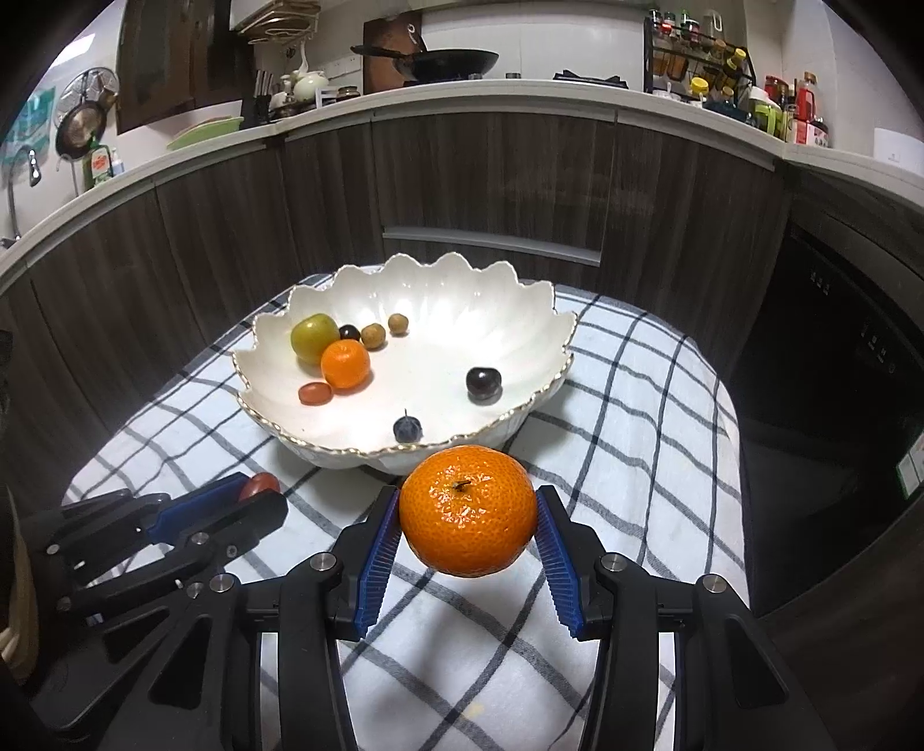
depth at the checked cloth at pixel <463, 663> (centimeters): 14.9
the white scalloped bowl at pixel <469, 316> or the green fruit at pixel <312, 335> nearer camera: green fruit
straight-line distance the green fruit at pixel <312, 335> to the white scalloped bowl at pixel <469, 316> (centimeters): 16.2
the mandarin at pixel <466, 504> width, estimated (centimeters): 4.3
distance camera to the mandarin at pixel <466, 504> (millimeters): 99
